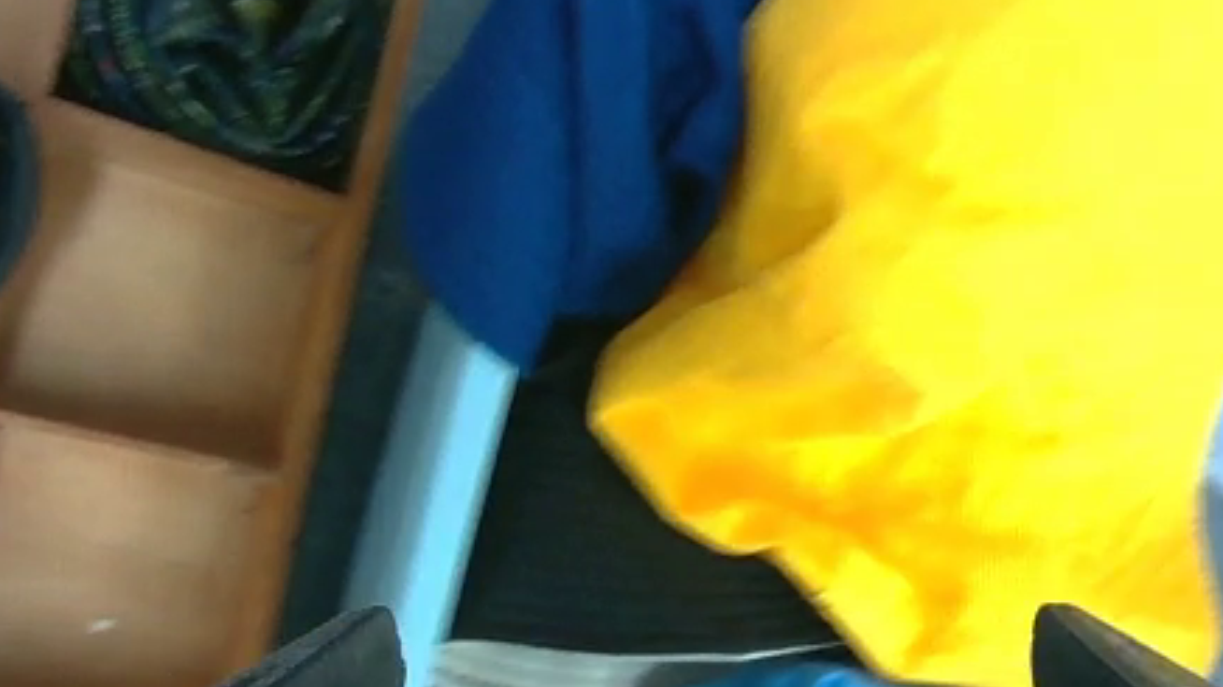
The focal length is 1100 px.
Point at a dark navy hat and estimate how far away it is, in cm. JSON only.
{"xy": [570, 124], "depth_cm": 24.0}
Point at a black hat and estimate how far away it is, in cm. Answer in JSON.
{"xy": [598, 556], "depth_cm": 27.7}
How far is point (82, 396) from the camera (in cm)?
32.9
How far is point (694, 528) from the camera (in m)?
0.287
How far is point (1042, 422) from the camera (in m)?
0.289
